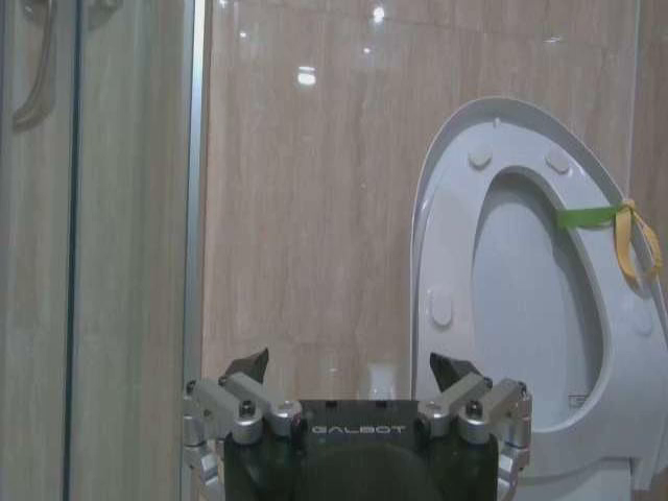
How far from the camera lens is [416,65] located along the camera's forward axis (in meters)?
0.838

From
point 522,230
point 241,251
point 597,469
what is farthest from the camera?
point 241,251

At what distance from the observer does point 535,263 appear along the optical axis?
0.568m

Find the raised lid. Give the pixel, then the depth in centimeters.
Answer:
(521, 271), 56.6 centimeters

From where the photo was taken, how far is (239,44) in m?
0.809

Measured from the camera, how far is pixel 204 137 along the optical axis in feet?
2.593

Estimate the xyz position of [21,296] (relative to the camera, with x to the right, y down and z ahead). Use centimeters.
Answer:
(-70.4, 7.3, 77.0)

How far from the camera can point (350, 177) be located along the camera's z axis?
0.823 m

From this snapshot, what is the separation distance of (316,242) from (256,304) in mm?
180

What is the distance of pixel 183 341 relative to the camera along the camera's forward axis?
780mm

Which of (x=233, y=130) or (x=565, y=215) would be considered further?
(x=233, y=130)

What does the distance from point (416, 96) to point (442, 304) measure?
50.4 centimetres

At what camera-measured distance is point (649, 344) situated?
479 millimetres

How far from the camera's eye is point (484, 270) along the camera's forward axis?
0.563 metres

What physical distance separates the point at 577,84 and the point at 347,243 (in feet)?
2.230

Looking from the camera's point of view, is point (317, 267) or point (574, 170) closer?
point (574, 170)

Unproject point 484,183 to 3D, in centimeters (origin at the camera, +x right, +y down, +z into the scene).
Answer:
(24.7, -8.7, 54.7)

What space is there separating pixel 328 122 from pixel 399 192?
21.5 cm
